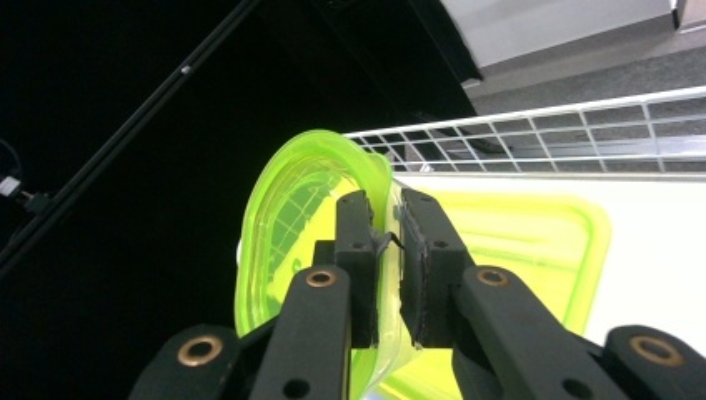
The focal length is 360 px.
Prompt: Relative to the camera, is pixel column 105, row 297 nearer than pixel column 385, row 50?
Response: Yes.

Prompt: Is pixel column 591, row 184 in excess of 400 millimetres from the lens?
Response: No.

Prompt: What distance is pixel column 124, row 289 from the camera at, in mm? Use a full sentence.
Response: From the viewpoint of this photo, pixel column 124, row 289 is 1029 millimetres away.

Prompt: Guess how far pixel column 110, row 287 is from the lens. I need it in mm. Use a full sentence.
Response: The camera sees pixel column 110, row 287 at a depth of 1008 millimetres.

Prompt: Find which of pixel column 332, row 100 and pixel column 223, row 159 lies farther from the camera. Use a full sentence.
Response: Of pixel column 332, row 100 and pixel column 223, row 159, the one farther from the camera is pixel column 332, row 100.

